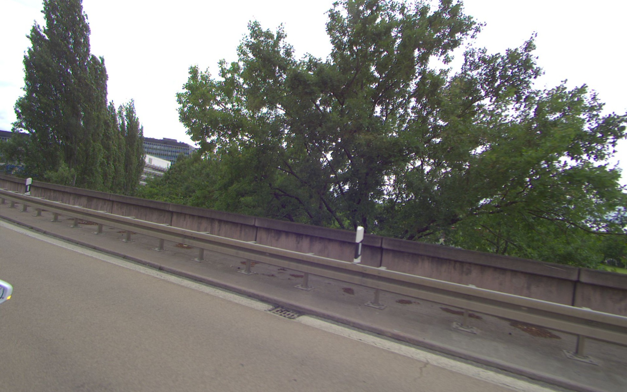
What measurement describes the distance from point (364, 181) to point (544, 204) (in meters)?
3.43

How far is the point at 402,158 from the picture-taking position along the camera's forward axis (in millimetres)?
7036

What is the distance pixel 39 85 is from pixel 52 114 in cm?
194

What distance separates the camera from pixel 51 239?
785 cm

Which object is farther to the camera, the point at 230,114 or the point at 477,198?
the point at 230,114

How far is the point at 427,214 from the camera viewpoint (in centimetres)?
785

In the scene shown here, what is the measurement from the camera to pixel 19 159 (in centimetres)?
2192

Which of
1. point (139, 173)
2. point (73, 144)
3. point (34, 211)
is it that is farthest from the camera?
point (139, 173)

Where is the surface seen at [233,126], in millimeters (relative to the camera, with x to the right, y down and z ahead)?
(-2534, -2341, 10031)

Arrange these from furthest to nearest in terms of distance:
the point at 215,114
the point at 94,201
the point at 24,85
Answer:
the point at 24,85 > the point at 94,201 > the point at 215,114

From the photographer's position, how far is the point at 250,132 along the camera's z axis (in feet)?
30.4

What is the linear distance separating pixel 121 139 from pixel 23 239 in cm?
4444

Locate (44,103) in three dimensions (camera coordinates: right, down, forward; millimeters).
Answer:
(-17988, -6500, 21465)

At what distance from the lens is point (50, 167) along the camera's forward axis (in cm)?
2595

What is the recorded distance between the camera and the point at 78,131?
23.6 meters

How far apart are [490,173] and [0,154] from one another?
92.6ft

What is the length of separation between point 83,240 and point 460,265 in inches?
335

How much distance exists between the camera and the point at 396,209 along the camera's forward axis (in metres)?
16.6

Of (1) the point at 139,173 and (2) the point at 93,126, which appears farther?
(1) the point at 139,173

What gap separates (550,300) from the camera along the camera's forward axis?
5048mm

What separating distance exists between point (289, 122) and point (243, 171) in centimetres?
212

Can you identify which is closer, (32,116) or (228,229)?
(228,229)

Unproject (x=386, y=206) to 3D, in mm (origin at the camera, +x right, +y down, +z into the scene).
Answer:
(3608, 90, 16162)
